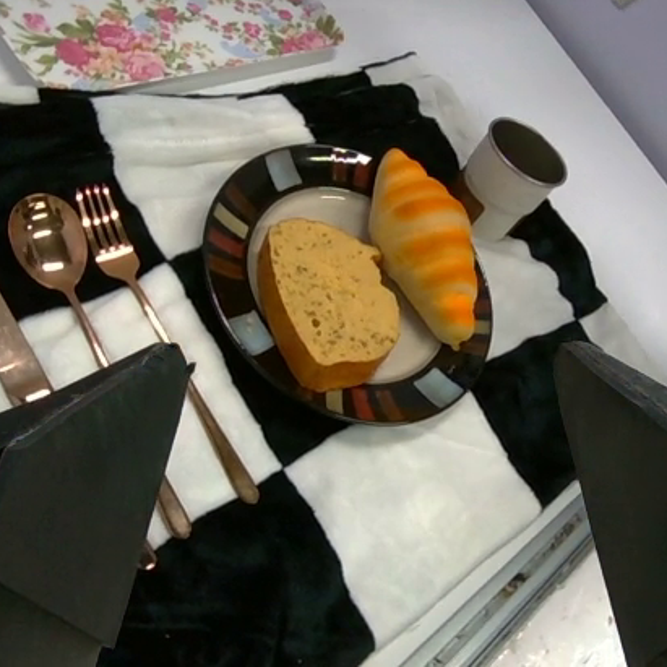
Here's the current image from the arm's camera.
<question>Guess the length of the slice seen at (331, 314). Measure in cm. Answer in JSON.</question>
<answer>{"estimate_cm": 11.9}</answer>
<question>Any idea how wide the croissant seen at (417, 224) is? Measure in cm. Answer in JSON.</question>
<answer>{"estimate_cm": 7.4}</answer>
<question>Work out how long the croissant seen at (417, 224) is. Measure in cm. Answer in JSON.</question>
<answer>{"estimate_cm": 11.7}</answer>
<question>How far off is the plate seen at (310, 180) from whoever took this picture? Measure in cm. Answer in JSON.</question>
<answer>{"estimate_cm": 47.7}</answer>
